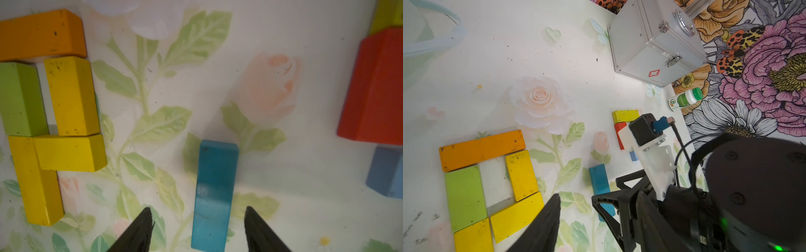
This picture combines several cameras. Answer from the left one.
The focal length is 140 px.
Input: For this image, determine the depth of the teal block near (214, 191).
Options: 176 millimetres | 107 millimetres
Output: 107 millimetres
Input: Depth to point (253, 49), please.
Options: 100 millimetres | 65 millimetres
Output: 100 millimetres
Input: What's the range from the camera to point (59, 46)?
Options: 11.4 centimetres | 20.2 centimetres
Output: 11.4 centimetres
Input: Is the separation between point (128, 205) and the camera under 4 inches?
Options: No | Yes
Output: No
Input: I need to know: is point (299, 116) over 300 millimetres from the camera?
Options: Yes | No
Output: No
